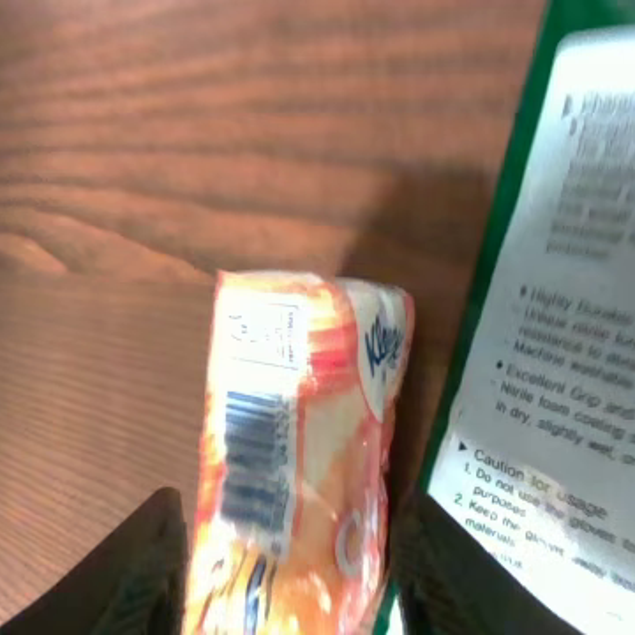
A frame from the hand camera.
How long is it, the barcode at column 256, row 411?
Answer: 22 mm
